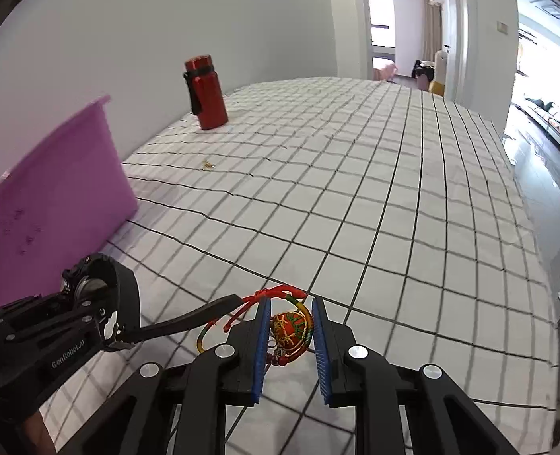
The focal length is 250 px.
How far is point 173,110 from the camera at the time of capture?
0.651 metres

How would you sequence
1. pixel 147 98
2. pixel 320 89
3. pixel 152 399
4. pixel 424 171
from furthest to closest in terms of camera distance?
1. pixel 320 89
2. pixel 147 98
3. pixel 424 171
4. pixel 152 399

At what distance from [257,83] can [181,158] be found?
0.642m

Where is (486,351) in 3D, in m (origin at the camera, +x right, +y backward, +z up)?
(0.171, -0.127, -0.098)

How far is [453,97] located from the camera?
1494mm

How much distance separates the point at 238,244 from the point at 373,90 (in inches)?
26.87

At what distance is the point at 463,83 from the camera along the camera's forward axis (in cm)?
122.9

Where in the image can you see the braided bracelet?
[293, 328]

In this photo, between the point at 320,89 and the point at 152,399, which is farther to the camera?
the point at 320,89

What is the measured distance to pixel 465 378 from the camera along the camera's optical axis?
0.392 feet

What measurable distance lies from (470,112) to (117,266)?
0.871 metres

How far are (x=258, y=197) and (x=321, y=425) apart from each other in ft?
0.844

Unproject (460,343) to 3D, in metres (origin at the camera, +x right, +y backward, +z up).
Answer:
(0.146, -0.141, -0.090)

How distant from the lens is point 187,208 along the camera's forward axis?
316mm

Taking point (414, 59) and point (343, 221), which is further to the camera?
point (414, 59)

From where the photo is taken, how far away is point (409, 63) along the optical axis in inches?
142.05

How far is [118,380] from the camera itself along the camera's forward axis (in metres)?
0.155

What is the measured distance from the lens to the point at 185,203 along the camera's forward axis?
12.78 inches
